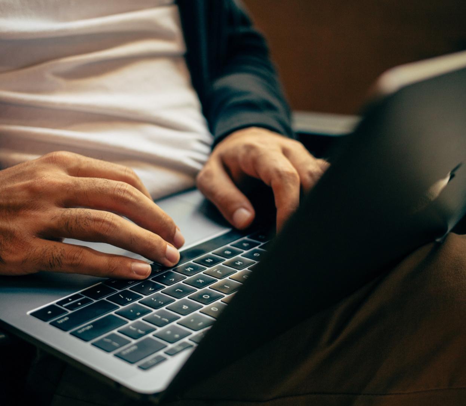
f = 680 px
estimated depth of the spot at (x=0, y=66)	51.7 cm
the keyboard key seen at (x=83, y=315) → the spot at (x=15, y=21) length	24.8 cm
closer one (the keyboard key seen at (x=83, y=315), the spot at (x=365, y=122))	the spot at (x=365, y=122)
